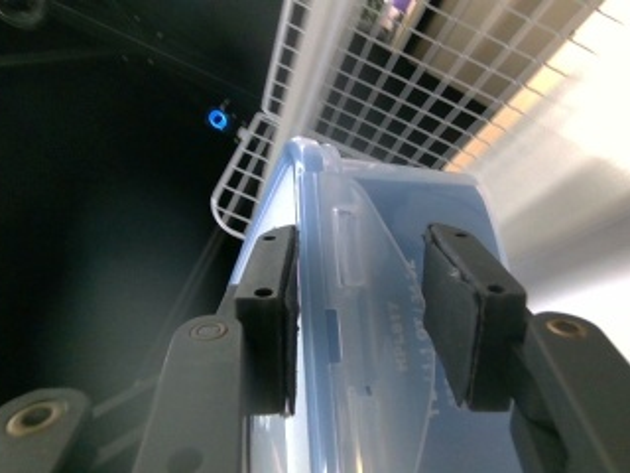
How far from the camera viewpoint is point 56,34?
57.07 inches

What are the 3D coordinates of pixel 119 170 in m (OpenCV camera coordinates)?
(-0.642, -0.217, 1.415)

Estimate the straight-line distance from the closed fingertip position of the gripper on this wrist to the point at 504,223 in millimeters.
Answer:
258

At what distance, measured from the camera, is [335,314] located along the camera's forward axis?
0.317 ft

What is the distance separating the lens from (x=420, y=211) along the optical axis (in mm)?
150

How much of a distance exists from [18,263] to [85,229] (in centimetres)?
19.6

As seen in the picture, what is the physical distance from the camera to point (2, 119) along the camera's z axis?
135.5 centimetres

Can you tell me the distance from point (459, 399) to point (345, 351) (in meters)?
0.025

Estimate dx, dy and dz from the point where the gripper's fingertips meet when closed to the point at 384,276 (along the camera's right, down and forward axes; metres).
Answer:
(0.008, 0.005, 0.003)

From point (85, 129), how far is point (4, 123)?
8.94 inches

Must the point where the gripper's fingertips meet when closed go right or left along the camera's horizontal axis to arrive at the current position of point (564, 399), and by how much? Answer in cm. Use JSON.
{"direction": "right", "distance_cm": 2.1}

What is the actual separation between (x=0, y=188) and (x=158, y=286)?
1.818ft

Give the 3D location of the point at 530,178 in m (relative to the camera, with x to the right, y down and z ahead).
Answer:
(0.162, -0.044, 0.317)

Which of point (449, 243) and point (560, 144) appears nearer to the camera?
point (449, 243)

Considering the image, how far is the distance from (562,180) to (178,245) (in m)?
1.262

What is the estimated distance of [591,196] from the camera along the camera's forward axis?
0.243 m

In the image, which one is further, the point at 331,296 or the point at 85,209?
the point at 85,209

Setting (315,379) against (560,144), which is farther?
(560,144)

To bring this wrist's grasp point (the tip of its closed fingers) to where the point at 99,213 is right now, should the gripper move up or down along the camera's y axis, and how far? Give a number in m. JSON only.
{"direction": "up", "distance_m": 0.077}

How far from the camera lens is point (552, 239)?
0.882 feet

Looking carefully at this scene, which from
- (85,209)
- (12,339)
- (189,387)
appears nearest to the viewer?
(189,387)

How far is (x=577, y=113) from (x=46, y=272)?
1374mm

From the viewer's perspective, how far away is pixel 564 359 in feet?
0.197

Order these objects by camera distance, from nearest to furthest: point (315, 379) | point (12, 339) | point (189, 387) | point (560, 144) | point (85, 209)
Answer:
point (189, 387), point (315, 379), point (560, 144), point (12, 339), point (85, 209)

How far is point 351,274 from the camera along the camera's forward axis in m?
0.108

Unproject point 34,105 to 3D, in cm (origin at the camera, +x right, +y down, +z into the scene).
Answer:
(-90.7, -42.4, 139.4)

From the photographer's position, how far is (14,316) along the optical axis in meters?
1.186
